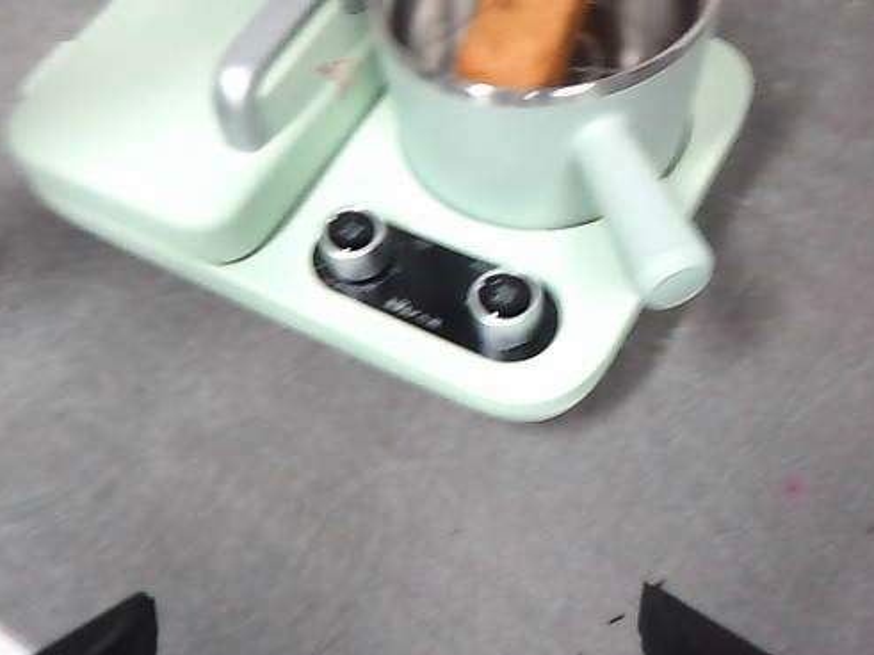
**Along the direction of approach, how far does the potato seen at (522, 40) lie ahead of the tips, in mm?**
~288 mm

**Should the jaws be shifted right to match up with the potato seen at (522, 40)? True or false?**
true

**In the gripper frame, how far must I translate up or down so I'm aligned with the potato seen at (522, 40), in mm?**
up by 102 mm

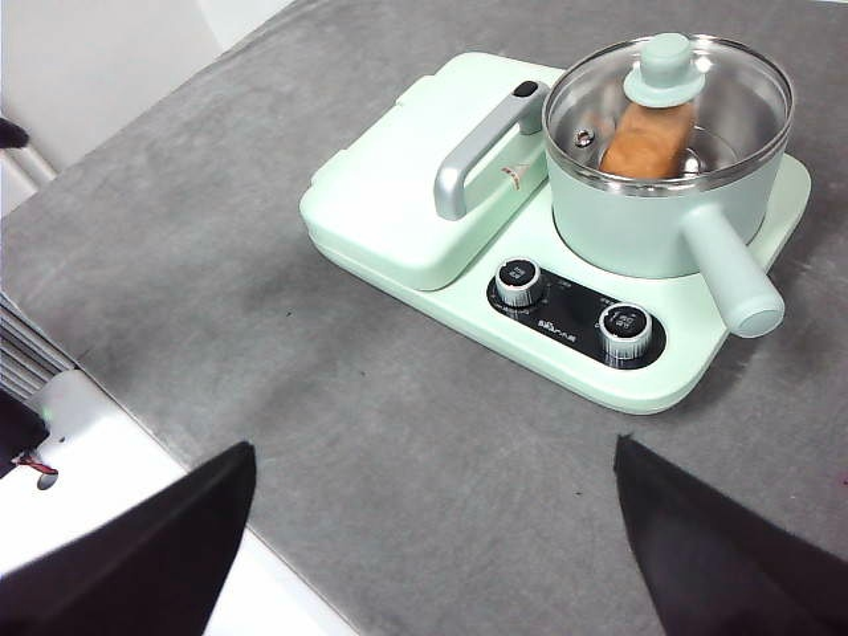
**Along the direction of approach, how far does the lid seen at (669, 107) lie ahead of the tips, in mm?**
~295 mm

**Should the jaws be shifted right to match up with the potato seen at (647, 138)? True or false?**
true

**In the gripper frame, how far must I translate up or down so I'm aligned with the potato seen at (647, 138), in mm?**
up by 38 mm

